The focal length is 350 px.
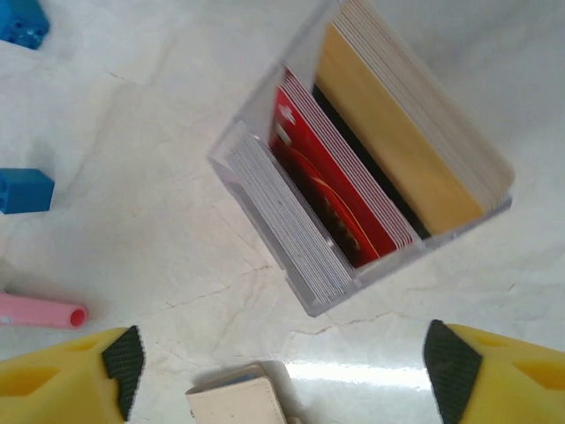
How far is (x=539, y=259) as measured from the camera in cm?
16.3

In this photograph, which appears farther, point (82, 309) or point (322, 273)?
point (82, 309)

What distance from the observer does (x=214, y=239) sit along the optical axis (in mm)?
250

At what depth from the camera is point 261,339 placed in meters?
0.240

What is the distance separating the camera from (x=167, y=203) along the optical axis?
267 mm

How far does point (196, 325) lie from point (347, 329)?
120 millimetres

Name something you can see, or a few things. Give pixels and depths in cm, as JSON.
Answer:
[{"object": "pink tube", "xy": [40, 311], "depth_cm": 32.3}]

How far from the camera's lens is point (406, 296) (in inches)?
7.58

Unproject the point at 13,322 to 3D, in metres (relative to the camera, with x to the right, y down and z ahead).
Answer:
(-0.257, 0.107, 0.334)

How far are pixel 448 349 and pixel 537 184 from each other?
12.2 cm

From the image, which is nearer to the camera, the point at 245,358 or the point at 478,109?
the point at 478,109

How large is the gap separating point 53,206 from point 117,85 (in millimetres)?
143

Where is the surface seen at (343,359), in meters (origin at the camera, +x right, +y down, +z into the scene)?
(0.041, 0.091, 0.213)

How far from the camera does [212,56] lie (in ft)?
0.774

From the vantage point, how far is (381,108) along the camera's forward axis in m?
0.124

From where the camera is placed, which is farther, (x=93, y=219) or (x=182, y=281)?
(x=93, y=219)

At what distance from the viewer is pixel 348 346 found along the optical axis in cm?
21.1

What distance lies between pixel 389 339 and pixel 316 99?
0.459 ft
